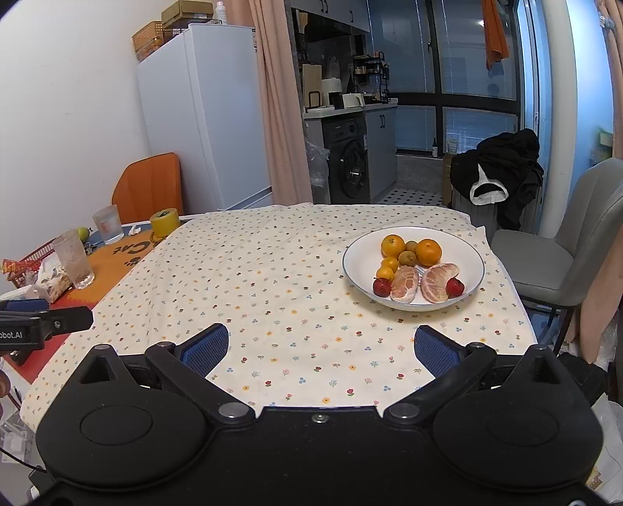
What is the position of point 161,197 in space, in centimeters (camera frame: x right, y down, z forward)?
(-73.4, -27.6, 117.7)

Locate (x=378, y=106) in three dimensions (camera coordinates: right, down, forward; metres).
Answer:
(0.502, -1.302, 2.242)

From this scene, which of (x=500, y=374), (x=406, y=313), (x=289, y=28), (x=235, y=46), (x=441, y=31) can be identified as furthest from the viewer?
(x=441, y=31)

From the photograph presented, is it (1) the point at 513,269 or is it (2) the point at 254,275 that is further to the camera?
(1) the point at 513,269

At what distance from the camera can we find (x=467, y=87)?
212.7cm

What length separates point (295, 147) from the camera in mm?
1442

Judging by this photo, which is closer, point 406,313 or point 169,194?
point 406,313

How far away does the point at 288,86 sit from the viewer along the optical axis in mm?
1288

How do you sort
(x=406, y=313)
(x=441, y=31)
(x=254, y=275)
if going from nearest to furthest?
(x=406, y=313) < (x=254, y=275) < (x=441, y=31)

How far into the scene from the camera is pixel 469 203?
1.197 meters

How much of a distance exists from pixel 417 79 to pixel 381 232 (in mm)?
2688

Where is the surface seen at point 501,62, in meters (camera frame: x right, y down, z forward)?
(1.640, -1.770, 1.803)

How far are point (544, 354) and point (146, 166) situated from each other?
5.072ft

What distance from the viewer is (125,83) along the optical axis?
106.3 cm

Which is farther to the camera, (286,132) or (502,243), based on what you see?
(286,132)

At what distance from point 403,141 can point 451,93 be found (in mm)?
749

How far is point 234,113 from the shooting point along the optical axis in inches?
44.91

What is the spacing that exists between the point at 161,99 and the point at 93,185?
0.544 m

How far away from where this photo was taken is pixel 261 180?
4.564ft

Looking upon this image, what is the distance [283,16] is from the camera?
3.596 ft

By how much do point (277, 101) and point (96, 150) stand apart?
0.962 m

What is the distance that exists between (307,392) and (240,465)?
0.859 feet

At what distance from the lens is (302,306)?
0.400 meters
